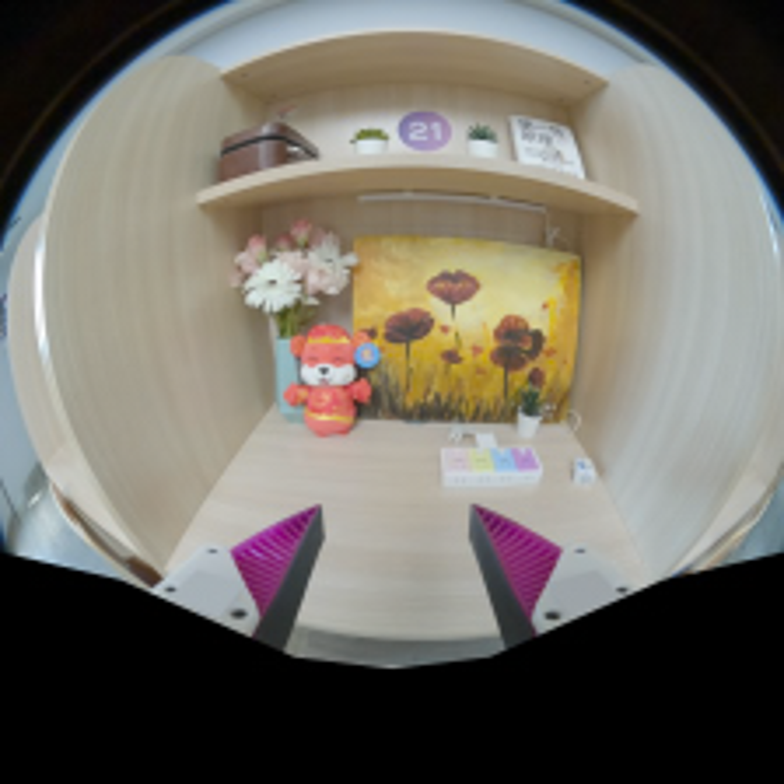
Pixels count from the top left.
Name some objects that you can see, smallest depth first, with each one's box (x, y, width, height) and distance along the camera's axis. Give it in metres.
- small potted plant: [469, 122, 28, 36], 0.355 m
- small potted plant: [350, 130, 38, 24], 0.383 m
- small white box: [570, 458, 25, 28], 0.479 m
- pink and white flower: [245, 234, 25, 28], 0.502 m
- pink and white flower: [290, 217, 25, 31], 0.522 m
- pink and white flower: [231, 248, 28, 39], 0.523 m
- pink and white flower: [273, 234, 21, 18], 0.553 m
- small potted plant: [518, 368, 28, 70], 0.605 m
- red plush toy: [284, 326, 87, 112], 0.608 m
- yellow poppy painting: [354, 234, 227, 190], 0.613 m
- blue vase: [276, 340, 28, 84], 0.615 m

